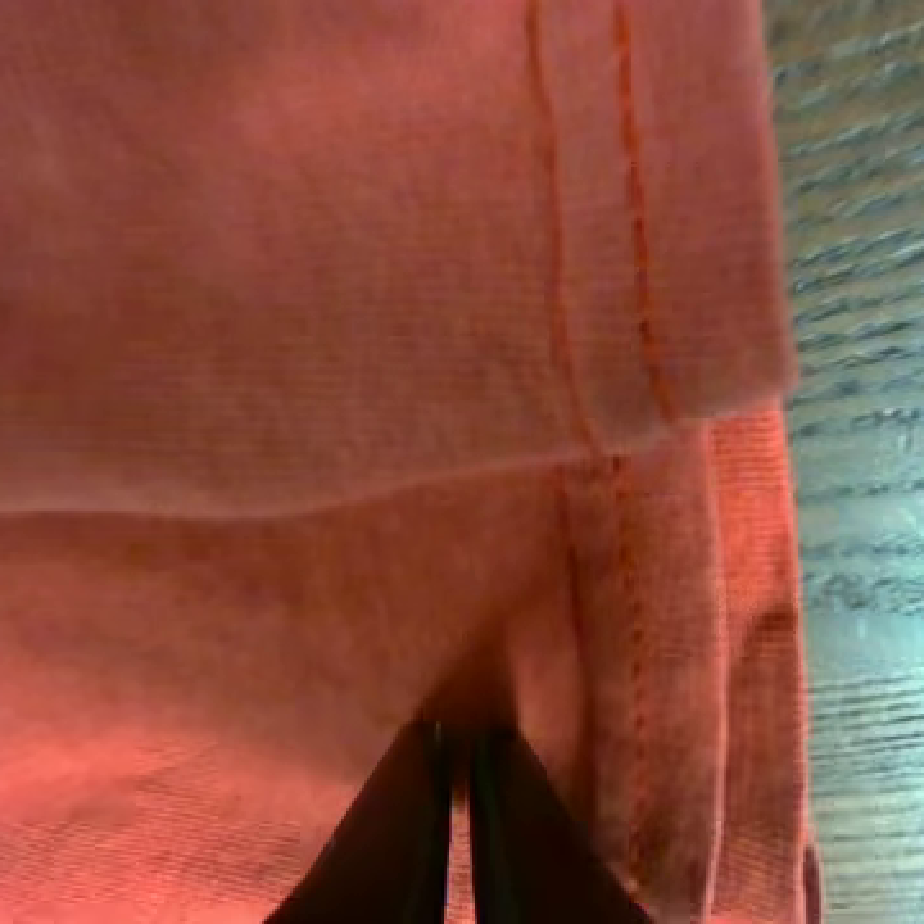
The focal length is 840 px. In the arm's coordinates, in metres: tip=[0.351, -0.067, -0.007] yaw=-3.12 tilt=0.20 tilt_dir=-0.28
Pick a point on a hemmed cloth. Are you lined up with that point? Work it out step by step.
Hemmed cloth: at (211, 386)
Going straight down, the gripper lands at: (455, 764)
Offset right in the image ≈ -0.024 m
Offset up in the image ≈ 0.045 m
Image right, in the arm's axes = (cos(yaw), sin(yaw)) = (cos(-3.12), sin(-3.12)) = (-1.000, -0.022)
Image up, in the arm's axes = (-sin(yaw), cos(yaw)) = (0.022, -1.000)
Move = offset right × image right + offset up × image up = -0.024 × (-1.000, -0.022) + 0.045 × (0.022, -1.000) = (0.025, -0.044) m
New position = tip + move = (0.351, -0.067) + (0.025, -0.044) = (0.376, -0.111) m
Length of the move = √(0.025² + (-0.044)²) = 0.051 m
Lined up (within 0.02 m)? 0.051 ≥ 0.02, so no
